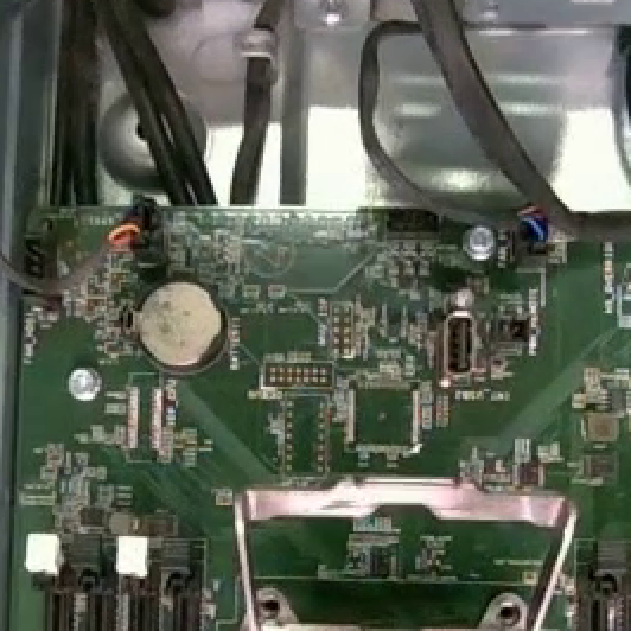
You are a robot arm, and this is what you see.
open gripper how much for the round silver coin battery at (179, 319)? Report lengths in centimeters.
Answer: 2.2 cm
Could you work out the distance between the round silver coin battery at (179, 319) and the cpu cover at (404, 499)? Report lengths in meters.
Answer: 0.068 m
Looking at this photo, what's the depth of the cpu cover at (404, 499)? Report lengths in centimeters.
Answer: 21.7 cm
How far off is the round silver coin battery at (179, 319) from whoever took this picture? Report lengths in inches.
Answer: 8.7 in
